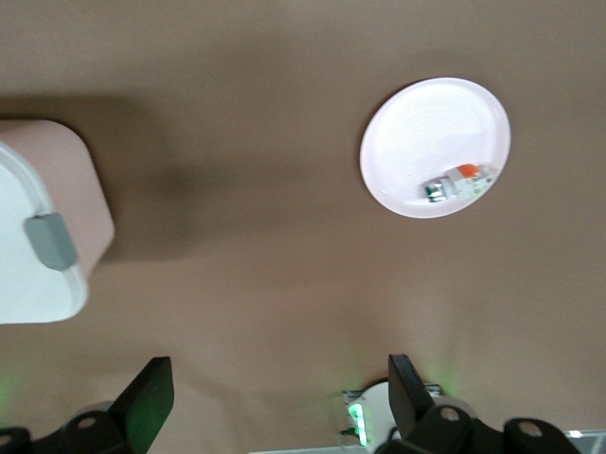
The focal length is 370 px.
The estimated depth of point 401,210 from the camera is 20.3 in.
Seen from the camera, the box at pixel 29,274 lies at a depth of 15.9 in.
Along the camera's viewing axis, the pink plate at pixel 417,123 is 18.2 in out.
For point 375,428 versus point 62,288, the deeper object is point 375,428.
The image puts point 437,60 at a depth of 16.8 in.
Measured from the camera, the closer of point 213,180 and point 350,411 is point 213,180.
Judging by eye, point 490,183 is 18.5 in from the camera.
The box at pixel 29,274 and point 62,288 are 1.4 in apart.
